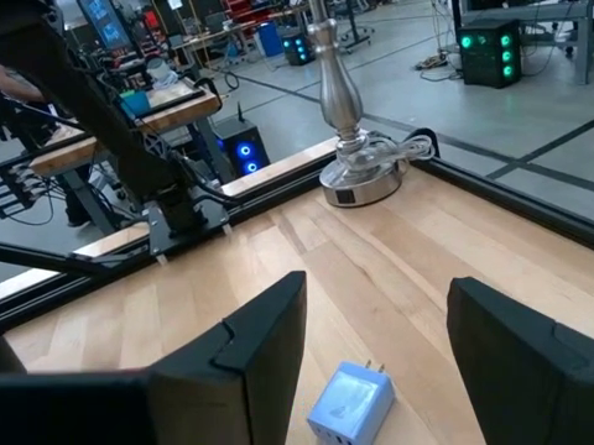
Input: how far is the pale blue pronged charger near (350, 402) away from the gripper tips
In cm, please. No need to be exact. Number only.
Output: 22
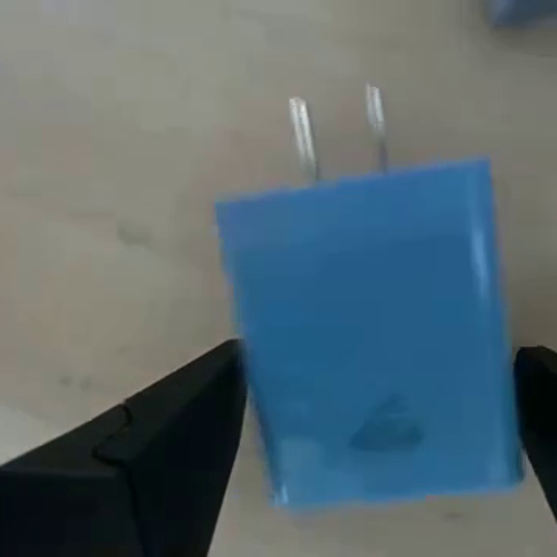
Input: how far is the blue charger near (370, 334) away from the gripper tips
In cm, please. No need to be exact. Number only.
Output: 2
